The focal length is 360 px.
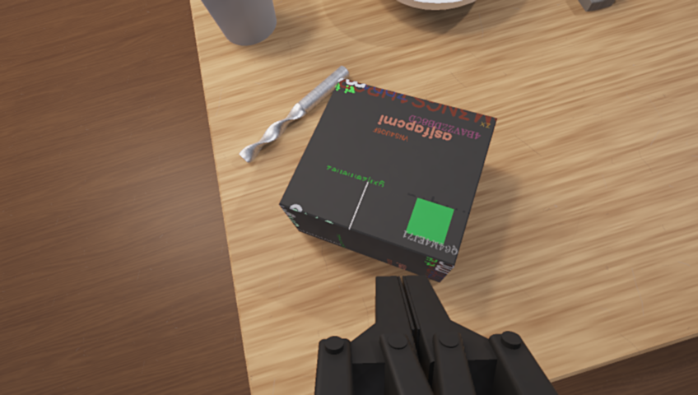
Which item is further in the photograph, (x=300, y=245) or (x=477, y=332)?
(x=300, y=245)

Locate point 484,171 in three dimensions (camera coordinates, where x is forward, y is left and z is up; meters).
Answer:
(0.248, -0.092, 0.018)

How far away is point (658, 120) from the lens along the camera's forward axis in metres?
0.25

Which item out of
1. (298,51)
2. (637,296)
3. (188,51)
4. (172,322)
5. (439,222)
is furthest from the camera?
(188,51)

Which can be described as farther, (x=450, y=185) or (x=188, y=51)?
(x=188, y=51)

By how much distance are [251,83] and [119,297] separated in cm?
83.0

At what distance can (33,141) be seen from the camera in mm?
1089

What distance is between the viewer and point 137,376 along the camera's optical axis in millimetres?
812

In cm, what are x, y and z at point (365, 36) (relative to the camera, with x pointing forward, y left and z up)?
(30.3, -1.3, 13.4)

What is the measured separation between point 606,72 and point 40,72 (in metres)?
1.55

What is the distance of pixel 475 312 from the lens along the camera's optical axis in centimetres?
21.5

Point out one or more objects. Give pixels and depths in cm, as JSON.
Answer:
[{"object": "box", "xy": [390, 177], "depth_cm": 19.6}]

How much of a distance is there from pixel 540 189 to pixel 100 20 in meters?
1.55

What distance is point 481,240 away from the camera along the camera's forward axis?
9.08 inches

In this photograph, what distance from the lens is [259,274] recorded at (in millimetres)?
235

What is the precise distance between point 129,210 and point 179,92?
1.269 feet

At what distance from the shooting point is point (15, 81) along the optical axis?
1191 mm

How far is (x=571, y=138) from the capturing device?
0.25 m
